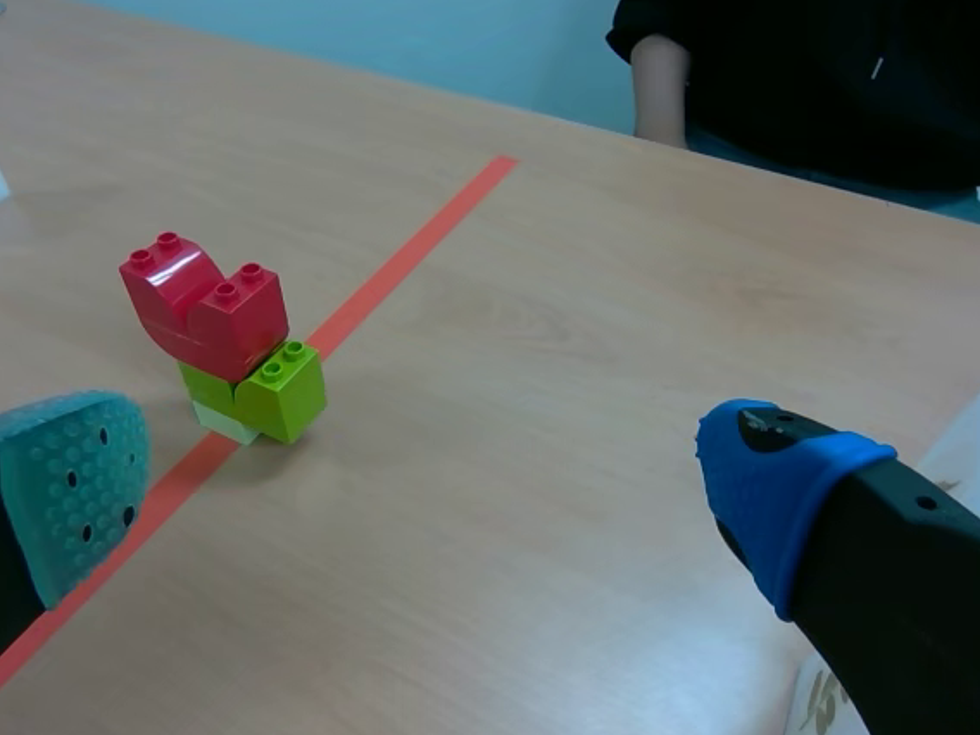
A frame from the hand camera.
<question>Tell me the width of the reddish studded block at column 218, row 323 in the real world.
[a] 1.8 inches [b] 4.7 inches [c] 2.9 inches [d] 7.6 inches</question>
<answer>[a]</answer>
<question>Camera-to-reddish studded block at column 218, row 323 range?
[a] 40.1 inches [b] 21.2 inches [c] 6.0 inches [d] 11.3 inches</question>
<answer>[d]</answer>
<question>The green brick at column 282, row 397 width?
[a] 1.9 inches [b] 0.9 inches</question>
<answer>[a]</answer>
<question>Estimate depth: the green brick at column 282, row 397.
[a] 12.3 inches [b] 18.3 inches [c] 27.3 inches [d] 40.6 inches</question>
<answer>[a]</answer>
